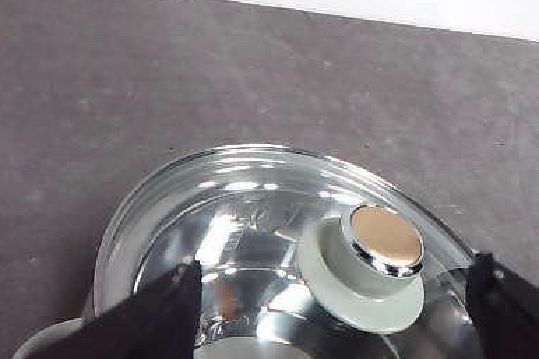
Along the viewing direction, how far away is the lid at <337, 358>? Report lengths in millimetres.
451 mm

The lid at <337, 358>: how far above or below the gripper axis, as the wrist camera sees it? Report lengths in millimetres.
down by 225 mm

